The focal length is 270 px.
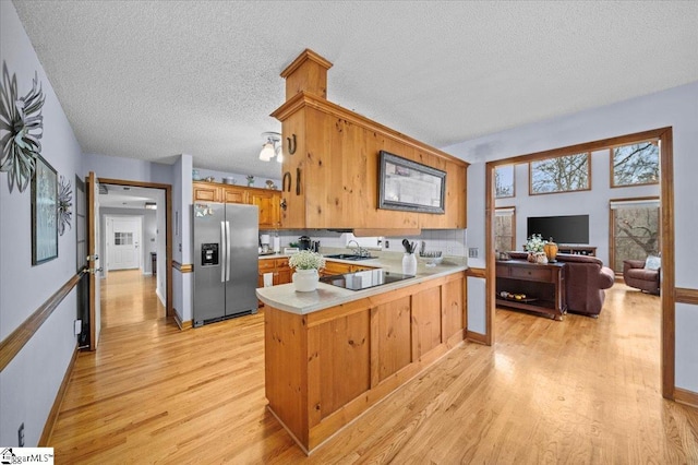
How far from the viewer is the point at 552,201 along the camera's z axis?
24.8 feet

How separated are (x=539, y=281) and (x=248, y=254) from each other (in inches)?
177

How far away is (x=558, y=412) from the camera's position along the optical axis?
6.49 feet

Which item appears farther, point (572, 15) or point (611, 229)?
point (611, 229)

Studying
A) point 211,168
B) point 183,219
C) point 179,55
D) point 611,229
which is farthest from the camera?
point 611,229

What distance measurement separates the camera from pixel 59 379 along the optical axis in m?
2.11

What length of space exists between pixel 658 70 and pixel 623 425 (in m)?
2.42

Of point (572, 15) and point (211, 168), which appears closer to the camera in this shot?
point (572, 15)

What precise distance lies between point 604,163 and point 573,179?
0.70 meters

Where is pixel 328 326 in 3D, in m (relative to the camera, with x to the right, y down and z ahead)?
(-0.13, 0.62, 1.78)

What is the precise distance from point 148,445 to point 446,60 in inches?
120

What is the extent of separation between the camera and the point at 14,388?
4.16ft

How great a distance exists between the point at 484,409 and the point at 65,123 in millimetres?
4301

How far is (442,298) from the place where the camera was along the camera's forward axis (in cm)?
288

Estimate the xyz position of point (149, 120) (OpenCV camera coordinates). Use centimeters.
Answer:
(-190, -107, 261)

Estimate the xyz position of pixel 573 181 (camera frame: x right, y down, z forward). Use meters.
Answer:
(5.99, -1.36, 7.29)

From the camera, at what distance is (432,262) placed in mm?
3412

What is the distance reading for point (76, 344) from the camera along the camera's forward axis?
2891mm

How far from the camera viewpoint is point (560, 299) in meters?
3.97

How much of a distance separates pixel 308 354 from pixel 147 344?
2.73 meters

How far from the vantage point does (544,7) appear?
1320mm

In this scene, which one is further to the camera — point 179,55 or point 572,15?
point 179,55

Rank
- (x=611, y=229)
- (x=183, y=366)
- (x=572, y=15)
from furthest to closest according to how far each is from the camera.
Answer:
(x=611, y=229) → (x=183, y=366) → (x=572, y=15)
